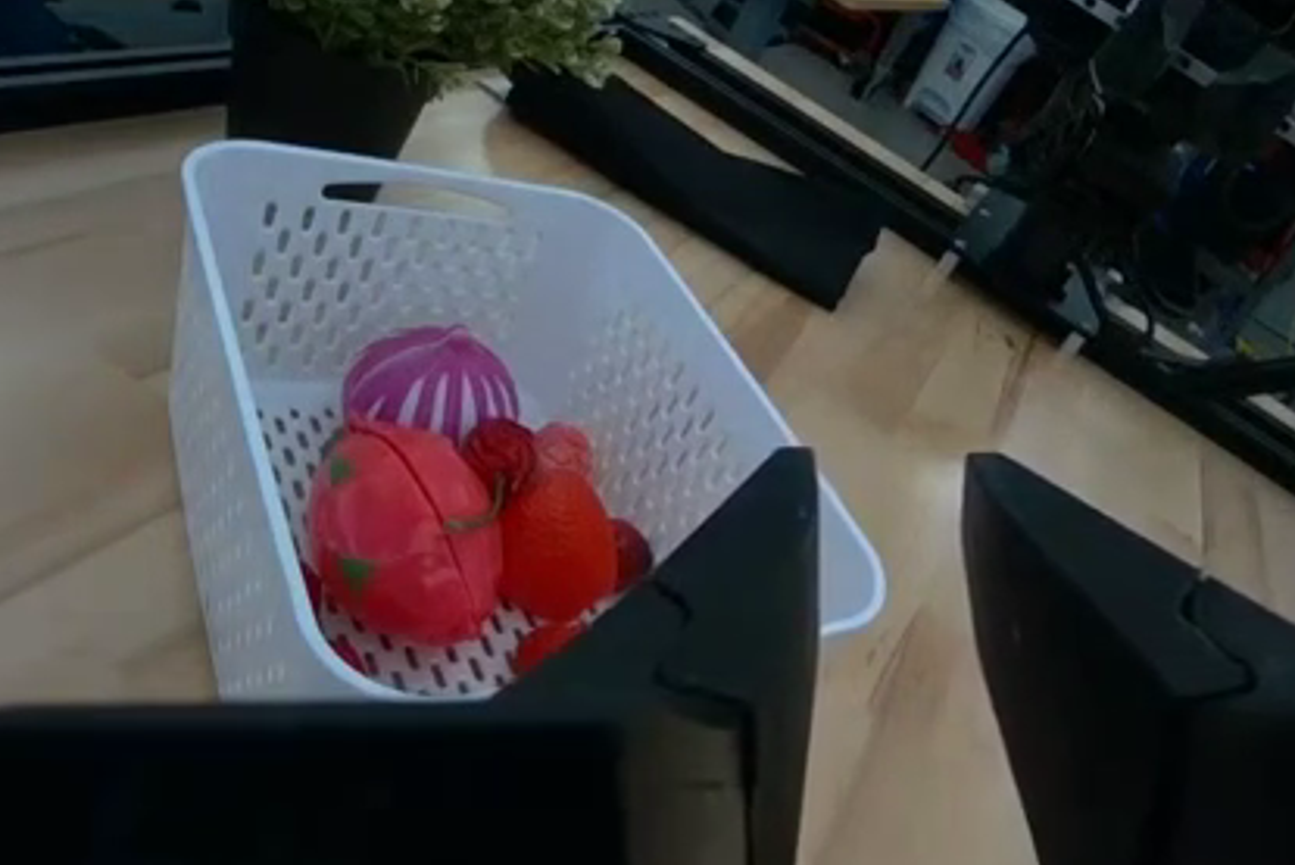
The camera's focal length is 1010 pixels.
<question>I'm about to grab the produce at (407,535). How wide is it? In inches, please. Round it.</question>
<answer>Something like 2 inches.</answer>
<question>Is the produce at (407,535) or is the basket at (519,260) the farther one from the camera?</question>
<answer>That would be the basket.</answer>
